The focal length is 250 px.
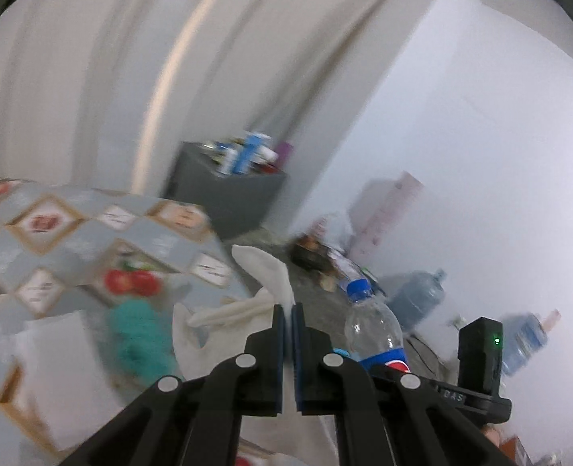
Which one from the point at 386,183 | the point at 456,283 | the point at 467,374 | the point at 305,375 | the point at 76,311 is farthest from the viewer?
the point at 386,183

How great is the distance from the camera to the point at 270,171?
120.5 cm

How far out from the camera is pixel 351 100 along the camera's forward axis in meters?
1.158

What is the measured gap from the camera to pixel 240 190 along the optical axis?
1065 millimetres

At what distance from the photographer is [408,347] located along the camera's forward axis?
128.8 centimetres

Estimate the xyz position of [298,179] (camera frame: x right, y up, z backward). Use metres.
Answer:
(0.072, 0.311, -1.409)

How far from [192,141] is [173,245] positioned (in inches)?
32.32

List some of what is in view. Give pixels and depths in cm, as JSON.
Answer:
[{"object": "white glove", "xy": [262, 272], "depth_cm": 14.3}, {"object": "pomegranate tablecloth", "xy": [79, 240], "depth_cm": 28.8}]

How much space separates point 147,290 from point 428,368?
5.314 ft

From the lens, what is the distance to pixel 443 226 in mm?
1326

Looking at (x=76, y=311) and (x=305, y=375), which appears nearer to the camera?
(x=305, y=375)

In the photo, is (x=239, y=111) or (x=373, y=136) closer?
(x=239, y=111)

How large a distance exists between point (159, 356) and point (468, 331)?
33.9 cm

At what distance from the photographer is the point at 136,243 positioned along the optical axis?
356mm

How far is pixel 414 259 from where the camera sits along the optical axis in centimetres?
146.3

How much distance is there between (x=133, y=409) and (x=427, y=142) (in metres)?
1.744

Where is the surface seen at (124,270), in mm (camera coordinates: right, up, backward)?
(-241, -51, -305)

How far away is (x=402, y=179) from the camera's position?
4.568ft
